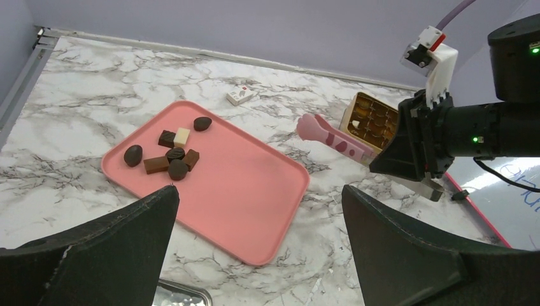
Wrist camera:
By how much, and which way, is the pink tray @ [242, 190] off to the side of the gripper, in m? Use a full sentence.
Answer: To be in line with the pink tray @ [242, 190], the fingertips should slide 0.044 meters to the left.
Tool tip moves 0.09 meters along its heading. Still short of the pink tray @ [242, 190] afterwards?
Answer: Yep.
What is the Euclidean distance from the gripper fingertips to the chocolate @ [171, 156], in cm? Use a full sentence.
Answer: The distance from the fingertips to the chocolate @ [171, 156] is 34.6 centimeters.
